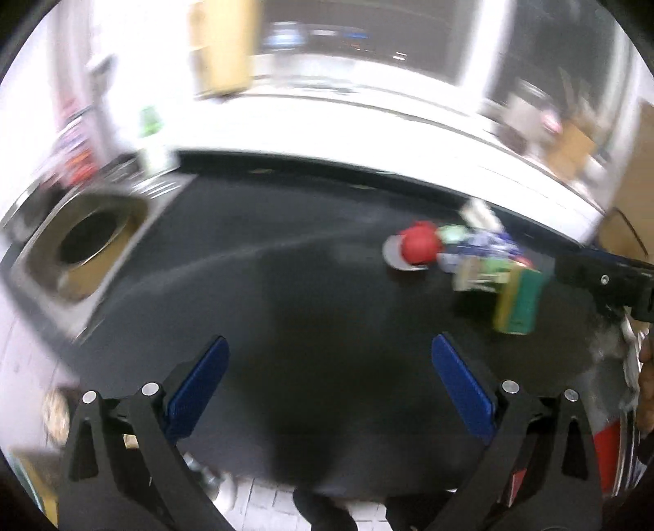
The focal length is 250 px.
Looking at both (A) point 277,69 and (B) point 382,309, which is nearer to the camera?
(B) point 382,309

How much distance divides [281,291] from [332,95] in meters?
0.361

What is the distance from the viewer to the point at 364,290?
1.115 ft

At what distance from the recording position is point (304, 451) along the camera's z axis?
20.6 centimetres

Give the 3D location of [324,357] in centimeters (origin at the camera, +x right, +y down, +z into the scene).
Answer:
(-0.4, 10.6, 27.6)

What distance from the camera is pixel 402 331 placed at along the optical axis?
0.306 metres

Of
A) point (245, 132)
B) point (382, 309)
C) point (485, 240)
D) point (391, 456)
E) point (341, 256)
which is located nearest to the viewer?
point (391, 456)

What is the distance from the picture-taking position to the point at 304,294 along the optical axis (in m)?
0.326

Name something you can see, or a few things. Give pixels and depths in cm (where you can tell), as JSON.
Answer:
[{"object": "green-and-yellow can", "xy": [519, 302], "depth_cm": 28.7}, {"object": "round chute", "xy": [88, 245]}, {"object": "grey disc", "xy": [393, 255], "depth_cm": 38.6}, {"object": "red ball", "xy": [421, 243], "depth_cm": 33.9}, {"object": "pale wad", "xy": [480, 215], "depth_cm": 43.4}, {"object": "dark counter", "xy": [286, 286], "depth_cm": 33.1}]

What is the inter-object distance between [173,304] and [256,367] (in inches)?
5.73

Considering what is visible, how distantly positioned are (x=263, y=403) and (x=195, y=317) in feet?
0.453

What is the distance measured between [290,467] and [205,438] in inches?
3.72

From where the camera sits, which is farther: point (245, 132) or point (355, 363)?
point (245, 132)

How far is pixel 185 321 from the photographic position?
0.278 meters

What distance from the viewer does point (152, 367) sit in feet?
0.762

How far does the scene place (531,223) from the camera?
46.3cm

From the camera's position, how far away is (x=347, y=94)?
398 millimetres

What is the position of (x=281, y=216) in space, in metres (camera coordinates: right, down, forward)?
(-0.078, -0.083, 0.415)
